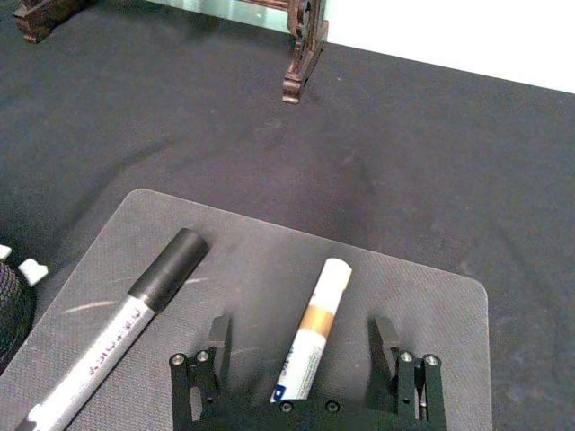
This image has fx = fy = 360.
[INFO] the spot at (46, 145) ↔ the grey mat seen at (251, 260) distance: 17.9 cm
[INFO] the spot at (491, 222) ↔ the spot at (302, 220) distance: 12.3 cm
[INFO] the spot at (445, 280) ↔ the spot at (370, 124) distance: 13.3 cm
[INFO] the spot at (537, 109) ↔ the spot at (493, 109) distance: 3.7 cm
